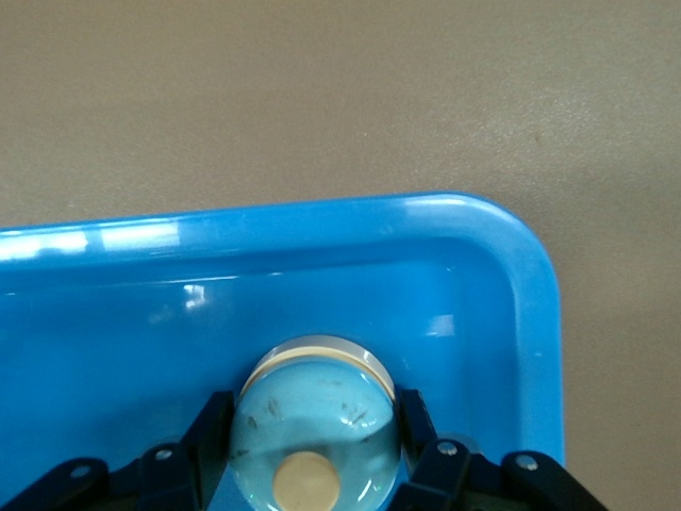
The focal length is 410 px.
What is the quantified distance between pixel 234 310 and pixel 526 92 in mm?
138

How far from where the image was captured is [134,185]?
160mm

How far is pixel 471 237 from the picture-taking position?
126 millimetres

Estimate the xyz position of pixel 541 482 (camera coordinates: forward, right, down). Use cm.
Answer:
(9.6, 4.7, 5.3)

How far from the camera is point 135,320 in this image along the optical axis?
0.161 m

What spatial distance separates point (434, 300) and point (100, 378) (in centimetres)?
13.6

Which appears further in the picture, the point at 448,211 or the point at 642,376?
the point at 642,376

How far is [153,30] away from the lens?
154mm

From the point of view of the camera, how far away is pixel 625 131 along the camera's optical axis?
152mm

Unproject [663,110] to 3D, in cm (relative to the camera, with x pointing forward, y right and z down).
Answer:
(15.1, 11.9, -5.4)

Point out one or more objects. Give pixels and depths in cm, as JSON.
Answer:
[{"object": "shiny domed bell", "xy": [315, 409], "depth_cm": 12.6}]

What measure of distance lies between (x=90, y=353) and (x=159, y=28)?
0.129 m

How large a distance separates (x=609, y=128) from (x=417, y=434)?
131 mm

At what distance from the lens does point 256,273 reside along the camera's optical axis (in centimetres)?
15.6

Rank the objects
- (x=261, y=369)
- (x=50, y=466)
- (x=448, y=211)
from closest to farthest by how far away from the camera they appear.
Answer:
(x=448, y=211), (x=261, y=369), (x=50, y=466)

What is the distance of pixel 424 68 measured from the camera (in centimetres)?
15.3

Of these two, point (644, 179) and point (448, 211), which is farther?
point (644, 179)

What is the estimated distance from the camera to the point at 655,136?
0.152 m
